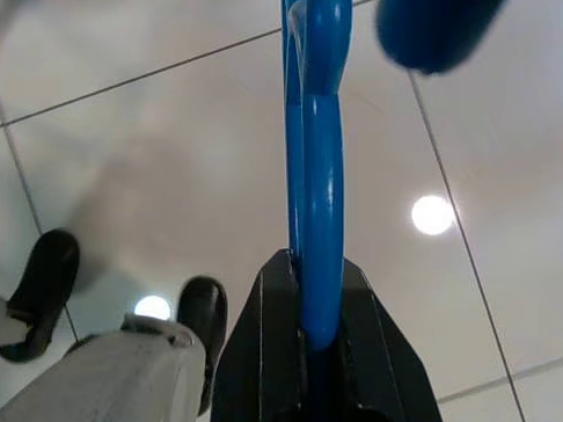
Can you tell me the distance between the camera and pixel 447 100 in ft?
2.128

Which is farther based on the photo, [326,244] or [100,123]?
[100,123]

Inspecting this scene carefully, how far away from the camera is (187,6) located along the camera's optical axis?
65.1cm

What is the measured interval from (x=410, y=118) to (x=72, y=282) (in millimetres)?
527

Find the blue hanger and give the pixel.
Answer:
[314,102]

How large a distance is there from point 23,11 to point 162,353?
609 mm

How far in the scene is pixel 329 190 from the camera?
0.227 ft

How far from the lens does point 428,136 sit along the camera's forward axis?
65.2 cm

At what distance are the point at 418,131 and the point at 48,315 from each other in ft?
1.856

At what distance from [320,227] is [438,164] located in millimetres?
625

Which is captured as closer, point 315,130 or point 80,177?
point 315,130

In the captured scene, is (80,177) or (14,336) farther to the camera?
(80,177)

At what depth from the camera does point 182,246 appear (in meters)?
0.665

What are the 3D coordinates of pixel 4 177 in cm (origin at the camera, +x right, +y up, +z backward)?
(-41.3, 4.9, -67.0)

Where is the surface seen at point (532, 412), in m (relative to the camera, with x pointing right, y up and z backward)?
(0.341, -0.273, -0.644)

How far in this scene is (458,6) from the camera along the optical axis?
2.38 inches

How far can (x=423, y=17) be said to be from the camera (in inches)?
2.54

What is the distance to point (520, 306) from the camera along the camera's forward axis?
2.146ft
